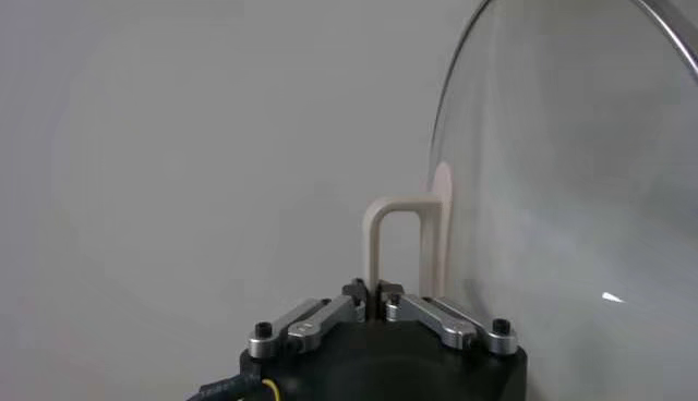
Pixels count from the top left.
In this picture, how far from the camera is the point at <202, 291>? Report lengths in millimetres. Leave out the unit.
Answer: 608
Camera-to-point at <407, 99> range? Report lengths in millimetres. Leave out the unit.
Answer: 537
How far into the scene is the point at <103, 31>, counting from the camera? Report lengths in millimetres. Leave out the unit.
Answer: 511
